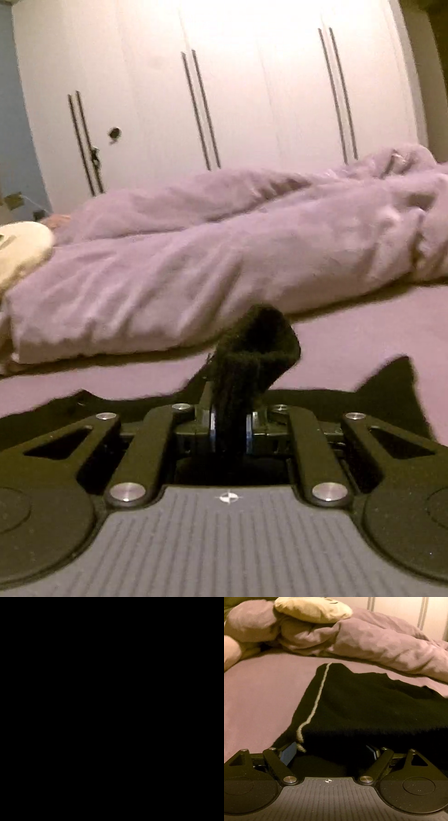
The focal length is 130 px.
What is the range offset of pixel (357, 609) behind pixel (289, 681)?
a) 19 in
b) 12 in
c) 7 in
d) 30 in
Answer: b) 12 in
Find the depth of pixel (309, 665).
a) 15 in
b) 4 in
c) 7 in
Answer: a) 15 in
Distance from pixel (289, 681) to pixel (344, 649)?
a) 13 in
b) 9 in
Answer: b) 9 in
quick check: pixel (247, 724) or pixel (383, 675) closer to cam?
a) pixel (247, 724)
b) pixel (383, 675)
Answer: a) pixel (247, 724)
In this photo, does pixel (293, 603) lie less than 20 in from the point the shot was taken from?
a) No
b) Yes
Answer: b) Yes
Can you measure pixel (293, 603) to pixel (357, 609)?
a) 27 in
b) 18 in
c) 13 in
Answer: b) 18 in
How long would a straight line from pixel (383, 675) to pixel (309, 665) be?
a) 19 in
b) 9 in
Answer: b) 9 in
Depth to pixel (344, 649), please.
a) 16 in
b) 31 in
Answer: a) 16 in
